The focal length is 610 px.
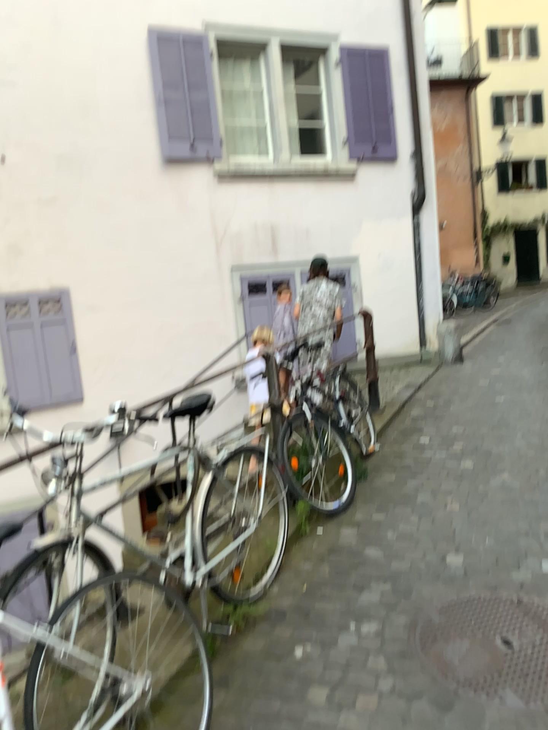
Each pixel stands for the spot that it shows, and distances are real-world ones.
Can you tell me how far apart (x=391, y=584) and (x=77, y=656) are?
1.54 metres

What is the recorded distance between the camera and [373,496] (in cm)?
386

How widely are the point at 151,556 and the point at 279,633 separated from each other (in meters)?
0.71

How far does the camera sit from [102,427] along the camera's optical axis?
194 centimetres

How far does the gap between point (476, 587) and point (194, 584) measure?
1256mm

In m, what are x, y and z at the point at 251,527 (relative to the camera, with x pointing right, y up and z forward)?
(-0.11, -0.77, 2.83)

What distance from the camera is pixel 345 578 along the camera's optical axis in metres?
2.86

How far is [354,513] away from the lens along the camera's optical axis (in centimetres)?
363

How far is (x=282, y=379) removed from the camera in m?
3.69

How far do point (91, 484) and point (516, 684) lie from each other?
1624mm

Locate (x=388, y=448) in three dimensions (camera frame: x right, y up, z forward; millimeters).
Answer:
(887, -666, 4754)

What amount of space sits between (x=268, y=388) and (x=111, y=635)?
1834 millimetres

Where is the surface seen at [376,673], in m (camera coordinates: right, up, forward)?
(0.37, -1.13, 2.20)

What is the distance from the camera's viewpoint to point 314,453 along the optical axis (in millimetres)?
3869

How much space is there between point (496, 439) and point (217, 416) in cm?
273

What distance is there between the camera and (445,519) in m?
3.39

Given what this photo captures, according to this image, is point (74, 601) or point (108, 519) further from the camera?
point (108, 519)

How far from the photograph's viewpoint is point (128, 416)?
78.1 inches

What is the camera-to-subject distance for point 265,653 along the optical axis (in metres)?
2.37
